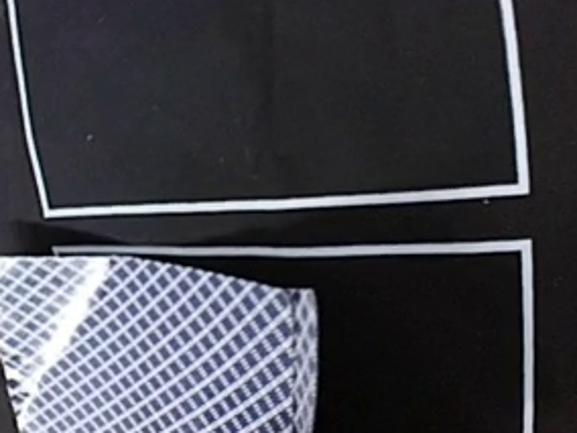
Distance from camera: which is greater, the surface at column 352, row 102 or the surface at column 80, row 275?
1) the surface at column 80, row 275
2) the surface at column 352, row 102
Answer:
1)
Could you estimate how far the surface at column 261, row 165 is from the camera?
1) 57 mm
2) 80 mm
3) 113 mm
Answer:
3)
Checking: how far is the surface at column 364, row 332 from the surface at column 167, row 366?
1) 20 mm
2) 149 mm
3) 76 mm
4) 39 mm
Answer:
4)
